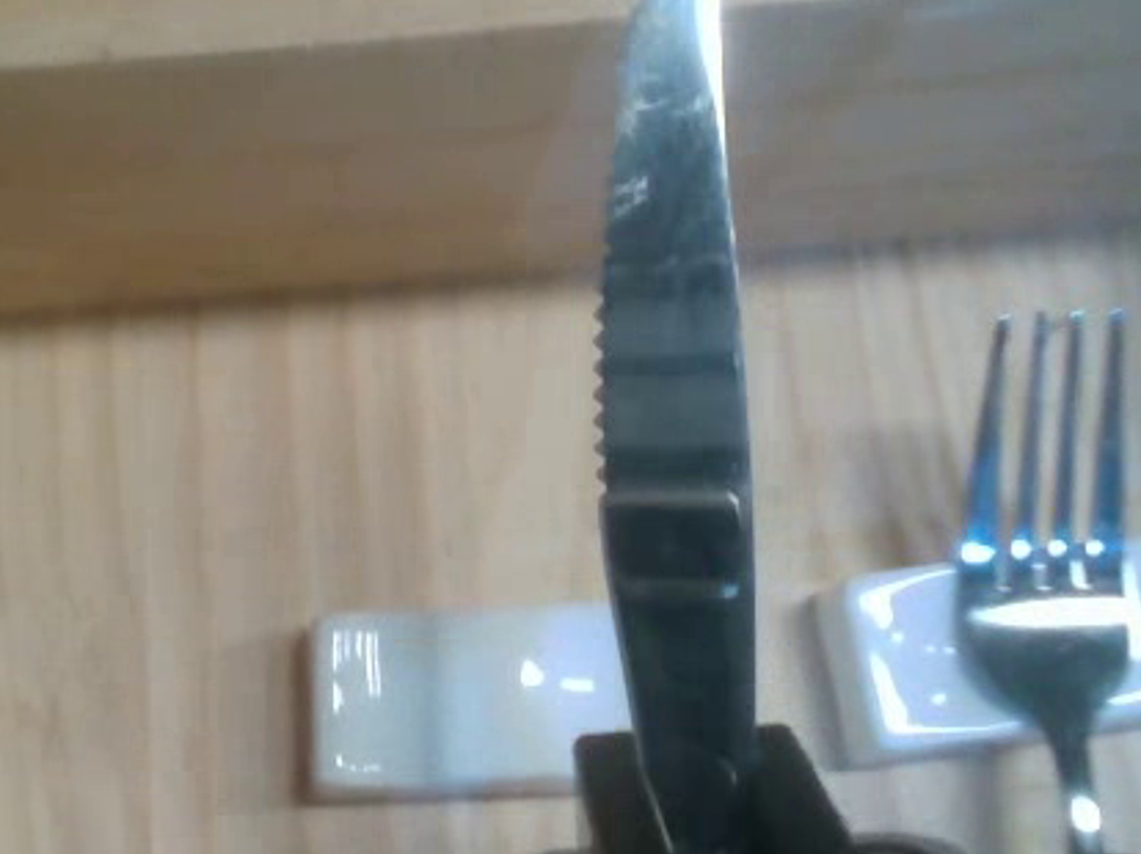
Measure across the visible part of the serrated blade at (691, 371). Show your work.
Actual span ≈ 1.4 cm
Edges: (603, 375), (743, 370)
Apparent span = √((743 - 603)² + (375 - 370)²) = 140 px
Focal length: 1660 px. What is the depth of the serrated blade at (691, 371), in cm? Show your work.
Distance = focal length · actual span / apparent span = 1660 · 1.4 / 140 = 16.6 cm
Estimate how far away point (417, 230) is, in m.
0.297
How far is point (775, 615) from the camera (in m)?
0.304
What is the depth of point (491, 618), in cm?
28.8
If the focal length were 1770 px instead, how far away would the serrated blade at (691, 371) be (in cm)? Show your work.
Distance = focal length · actual span / apparent span = 1770 · 1.4 / 140 = 17.7 cm
